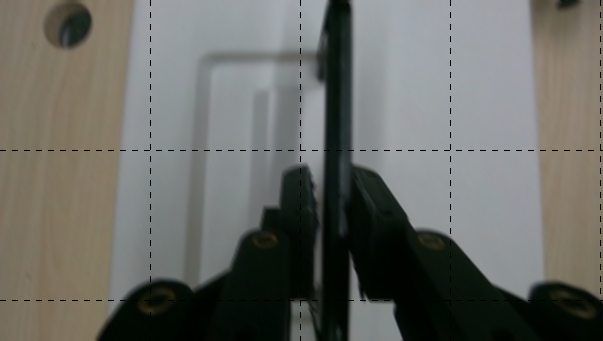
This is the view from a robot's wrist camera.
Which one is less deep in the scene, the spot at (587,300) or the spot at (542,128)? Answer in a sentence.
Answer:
Comparing the spot at (587,300) and the spot at (542,128), the smaller distance from the camera belongs to the spot at (587,300).
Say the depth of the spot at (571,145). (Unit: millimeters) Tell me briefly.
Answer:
The spot at (571,145) is at a depth of 261 millimetres.
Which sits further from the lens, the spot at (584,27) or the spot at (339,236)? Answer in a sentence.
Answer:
Between the spot at (339,236) and the spot at (584,27), the object deeper in the scene is the spot at (584,27).
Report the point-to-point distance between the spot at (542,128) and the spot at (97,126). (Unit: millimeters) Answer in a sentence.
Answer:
Taking depth into account, the spot at (542,128) and the spot at (97,126) are 403 millimetres apart.
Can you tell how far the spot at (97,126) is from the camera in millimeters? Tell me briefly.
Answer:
The spot at (97,126) is at a depth of 291 millimetres.
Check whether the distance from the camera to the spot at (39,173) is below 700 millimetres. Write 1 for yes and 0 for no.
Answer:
1
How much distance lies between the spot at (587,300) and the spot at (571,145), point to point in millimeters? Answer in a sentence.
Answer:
Measured in 3D, the distance from the spot at (587,300) to the spot at (571,145) is 275 millimetres.
